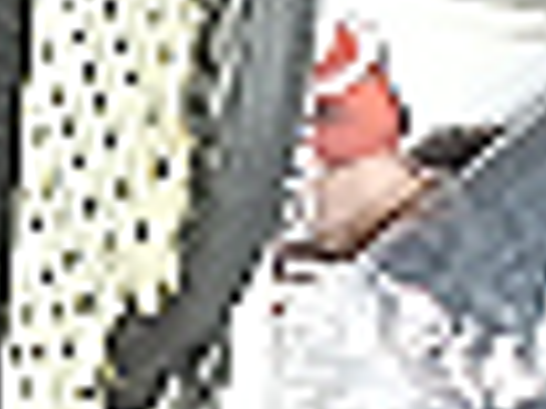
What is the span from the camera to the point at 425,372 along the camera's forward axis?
36.0cm

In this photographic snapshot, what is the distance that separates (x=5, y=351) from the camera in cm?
34.9

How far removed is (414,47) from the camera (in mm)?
454

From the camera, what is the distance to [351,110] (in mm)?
375

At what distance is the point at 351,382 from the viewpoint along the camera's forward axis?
345mm

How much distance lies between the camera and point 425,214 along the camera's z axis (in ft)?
1.164

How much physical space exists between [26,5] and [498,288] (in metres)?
0.215

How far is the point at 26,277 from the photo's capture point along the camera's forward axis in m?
0.338

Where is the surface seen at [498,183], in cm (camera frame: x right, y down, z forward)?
(7.9, -0.7, 37.0)

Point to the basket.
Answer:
(110, 235)

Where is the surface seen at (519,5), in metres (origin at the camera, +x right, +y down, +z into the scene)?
(0.107, -0.088, 0.465)

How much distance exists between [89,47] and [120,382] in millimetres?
137

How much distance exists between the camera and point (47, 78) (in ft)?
1.158

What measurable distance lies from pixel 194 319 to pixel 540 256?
0.201 m
